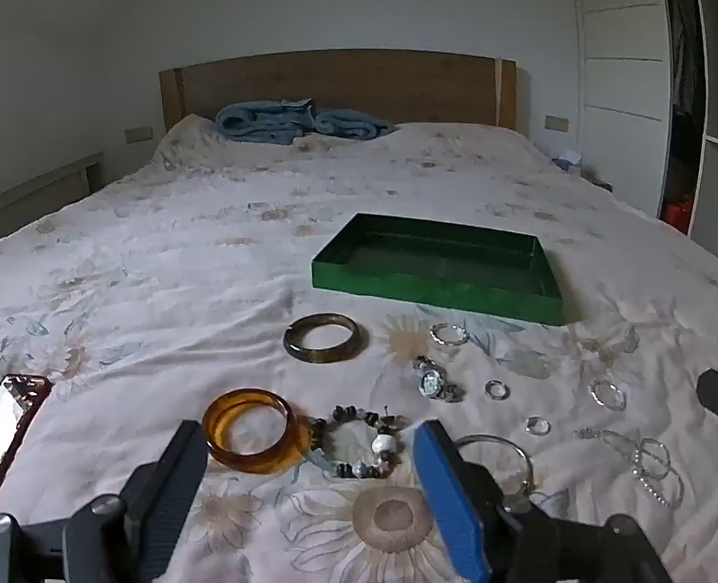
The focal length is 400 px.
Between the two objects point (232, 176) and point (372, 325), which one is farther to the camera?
point (232, 176)

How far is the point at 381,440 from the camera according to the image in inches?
10.82

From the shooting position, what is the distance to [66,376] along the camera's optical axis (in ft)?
1.063

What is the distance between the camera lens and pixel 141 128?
183.0 centimetres

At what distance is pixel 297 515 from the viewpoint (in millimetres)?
222

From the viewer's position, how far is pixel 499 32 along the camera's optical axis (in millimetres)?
1751

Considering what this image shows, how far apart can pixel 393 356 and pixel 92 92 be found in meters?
2.326

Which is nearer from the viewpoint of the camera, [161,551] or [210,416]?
[161,551]

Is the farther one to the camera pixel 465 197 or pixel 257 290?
pixel 465 197

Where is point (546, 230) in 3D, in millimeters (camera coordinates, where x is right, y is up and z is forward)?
(366, 123, 706)

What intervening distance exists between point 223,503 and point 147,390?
14.4 centimetres

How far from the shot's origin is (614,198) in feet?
3.511

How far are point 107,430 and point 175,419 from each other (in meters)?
0.065

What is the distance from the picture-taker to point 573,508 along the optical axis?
0.218 meters

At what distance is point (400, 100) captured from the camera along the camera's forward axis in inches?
72.31

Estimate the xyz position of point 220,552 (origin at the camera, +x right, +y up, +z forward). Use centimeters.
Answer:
(-8.2, -16.3, 19.7)

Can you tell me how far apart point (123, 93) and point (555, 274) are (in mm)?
2240
